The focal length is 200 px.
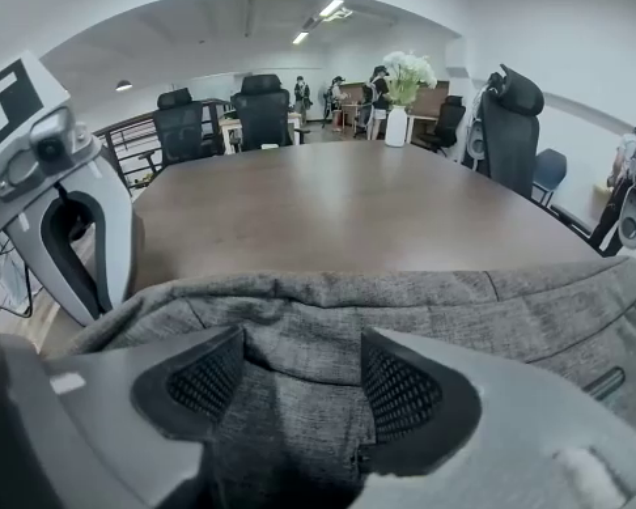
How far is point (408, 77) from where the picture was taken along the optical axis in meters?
0.387

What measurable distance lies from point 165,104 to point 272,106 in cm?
99.5

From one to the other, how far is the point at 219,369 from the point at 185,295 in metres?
0.067

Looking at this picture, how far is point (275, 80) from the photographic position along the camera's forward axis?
4.052 ft

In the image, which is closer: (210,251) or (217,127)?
(210,251)

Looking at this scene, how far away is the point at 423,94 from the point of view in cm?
268.0

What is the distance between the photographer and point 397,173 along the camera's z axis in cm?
36.6

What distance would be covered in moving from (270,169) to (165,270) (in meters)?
0.297

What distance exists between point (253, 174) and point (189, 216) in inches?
6.66

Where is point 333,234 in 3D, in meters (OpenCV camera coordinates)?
(0.017, -0.022, 0.217)

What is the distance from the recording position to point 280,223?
0.233m

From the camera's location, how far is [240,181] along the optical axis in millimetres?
337

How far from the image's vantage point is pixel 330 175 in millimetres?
348

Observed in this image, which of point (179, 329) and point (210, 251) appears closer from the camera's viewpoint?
point (179, 329)

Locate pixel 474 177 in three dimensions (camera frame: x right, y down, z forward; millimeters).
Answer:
(372, -169, 381)

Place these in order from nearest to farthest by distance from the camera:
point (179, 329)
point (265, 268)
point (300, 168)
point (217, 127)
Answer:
point (179, 329), point (265, 268), point (300, 168), point (217, 127)

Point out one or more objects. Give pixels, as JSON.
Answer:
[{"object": "grey fabric", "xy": [302, 363]}]

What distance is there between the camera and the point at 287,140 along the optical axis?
152.9 cm
